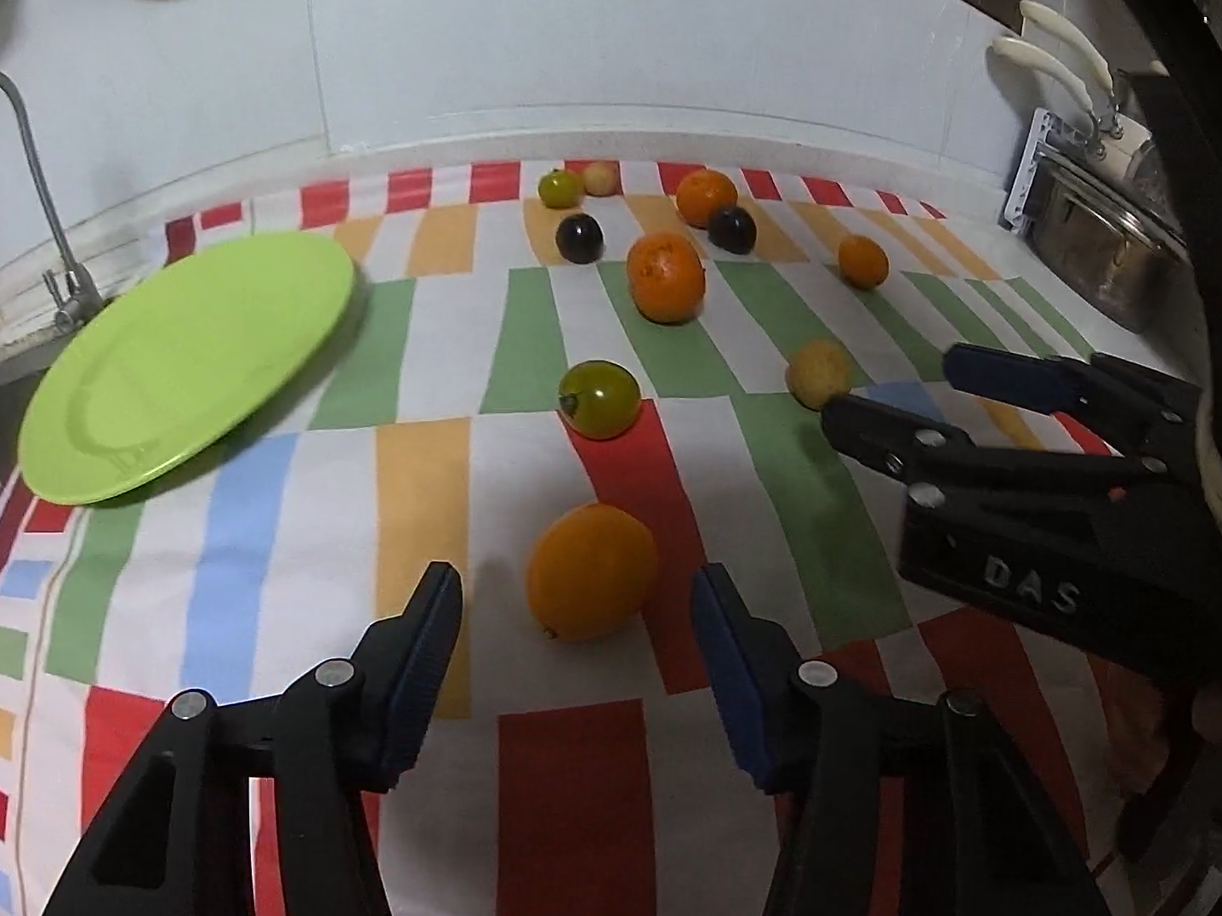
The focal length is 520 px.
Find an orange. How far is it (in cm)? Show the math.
Pixel: (592, 567)
Edges: (537, 618), (644, 525)
Span in pixels = √((644 − 537)² + (618 − 525)²) = 142 px
Physical span ≈ 3.7 cm
Depth = focal length × physical span / span in pixels = 520 × 3.7 / 142 = 13.5 cm
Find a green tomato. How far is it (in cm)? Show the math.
Pixel: (597, 395)
Edges: (559, 399), (640, 399)
Span in pixels = 640 − 559 = 81 px
Physical span ≈ 2.9 cm
Depth = focal length × physical span / span in pixels = 520 × 2.9 / 81 = 18.6 cm
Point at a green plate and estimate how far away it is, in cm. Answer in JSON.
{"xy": [209, 337], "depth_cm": 23.2}
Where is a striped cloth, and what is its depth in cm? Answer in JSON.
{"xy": [573, 816], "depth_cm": 10.3}
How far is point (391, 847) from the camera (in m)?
0.094
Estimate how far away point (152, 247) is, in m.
0.323
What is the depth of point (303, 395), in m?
0.204
